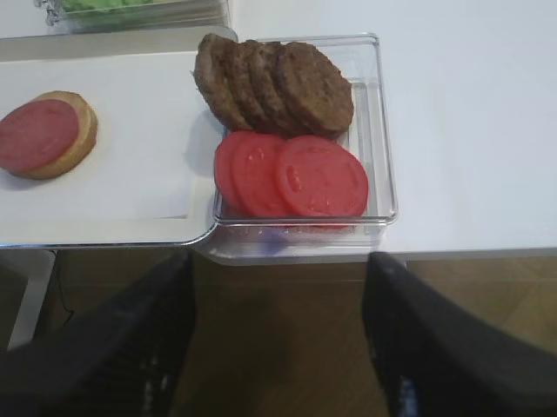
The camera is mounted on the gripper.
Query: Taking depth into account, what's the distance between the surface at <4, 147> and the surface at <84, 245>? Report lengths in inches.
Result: In the real scene, the surface at <4, 147> and the surface at <84, 245> are separated by 5.6 in, point to point.
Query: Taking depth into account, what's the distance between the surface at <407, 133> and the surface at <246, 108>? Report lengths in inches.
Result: In the real scene, the surface at <407, 133> and the surface at <246, 108> are separated by 6.1 in, point to point.
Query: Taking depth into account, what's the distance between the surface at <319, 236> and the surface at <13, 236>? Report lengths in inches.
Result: In the real scene, the surface at <319, 236> and the surface at <13, 236> are separated by 10.2 in, point to point.
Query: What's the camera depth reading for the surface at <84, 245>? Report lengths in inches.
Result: The range from the camera to the surface at <84, 245> is 13.1 in.
